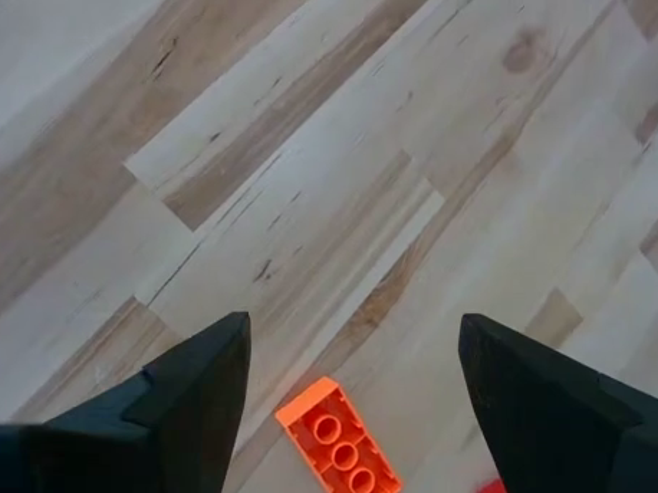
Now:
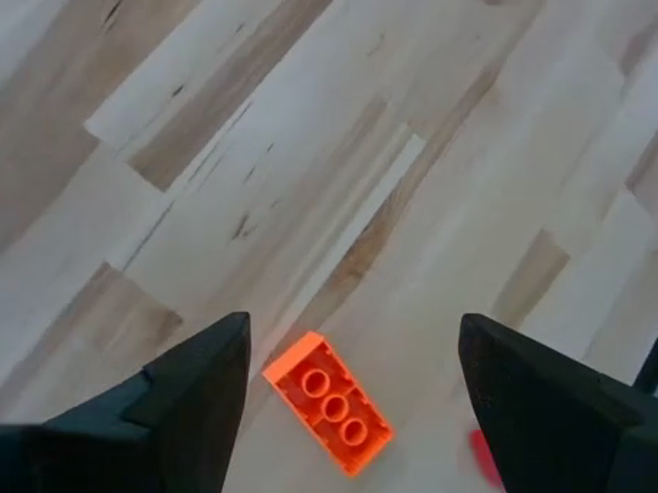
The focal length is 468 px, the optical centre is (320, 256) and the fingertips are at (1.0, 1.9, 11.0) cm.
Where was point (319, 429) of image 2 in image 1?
[326, 476]
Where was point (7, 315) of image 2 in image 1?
[34, 340]
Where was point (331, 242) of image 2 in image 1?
[349, 289]
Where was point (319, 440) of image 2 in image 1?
[326, 488]
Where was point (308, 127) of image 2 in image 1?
[334, 177]
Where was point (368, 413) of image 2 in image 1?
[377, 463]
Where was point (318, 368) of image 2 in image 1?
[330, 414]
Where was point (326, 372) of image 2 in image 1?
[338, 419]
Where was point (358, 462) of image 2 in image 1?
out of view
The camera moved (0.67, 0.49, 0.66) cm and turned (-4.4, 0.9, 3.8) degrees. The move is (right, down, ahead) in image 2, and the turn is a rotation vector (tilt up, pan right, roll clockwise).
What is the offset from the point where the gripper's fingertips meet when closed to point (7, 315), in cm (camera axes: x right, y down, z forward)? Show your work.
In image 1: (34, 340)
Lens distortion: small
With the camera's turn undone = (34, 340) rotated by (4.4, -0.9, -3.8) degrees = (32, 323)
Disparity in x = 32 - 7 = 25 px
Pixels from centre = 32 - 320 = -288 px
Depth = (focal length × move right - pixels from centre × move ahead) / disparity = (468 × 0.67 - (-288) × 0.66) / 25 = (313.56 - (-190.08)) / 25 = 503.64 / 25 = 20.1 cm
Right of the camera ≈ -13.6 cm
Down from the camera ≈ 2.6 cm
From the fingertips = (right, down, depth) - fingertips = (-13.6, 2.6, 20.1) - (1.0, 1.9, 11.0) = (-14.6, 0.7, 9.1) cm
Between the fingers? no
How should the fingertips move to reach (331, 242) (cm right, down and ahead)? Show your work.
In image 1: (349, 289)
Lens distortion: small, but the parallax is too slight for a reliable depth
Estimated depth ≈ 24.2 cm
Right of the camera = (x - centre x) × depth / focal length = (331 - 320) × 24.2 / 468 = 0.6 cm
Down from the camera = (y - centre y) × depth / focal length = (242 - 256) × 24.2 / 468 = -0.7 cm
From the fingertips = (right, down, depth) - fingertips = (0.6, -0.7, 24.2) - (1.0, 1.9, 11.0) = (-0.4, -2.6, 13.2) cm
Between the fingers? no
